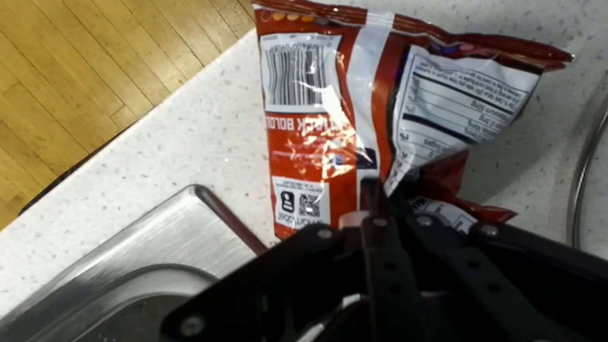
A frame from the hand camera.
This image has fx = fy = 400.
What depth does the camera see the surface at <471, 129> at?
The distance from the camera to the surface at <471, 129> is 13.7 centimeters.

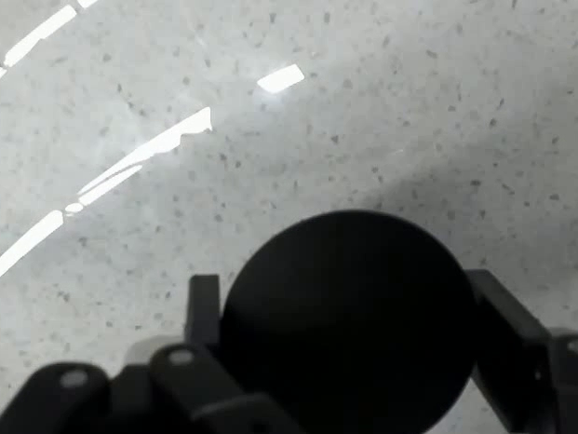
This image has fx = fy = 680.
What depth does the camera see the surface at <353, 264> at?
The distance from the camera to the surface at <353, 264> is 15.3 centimeters.

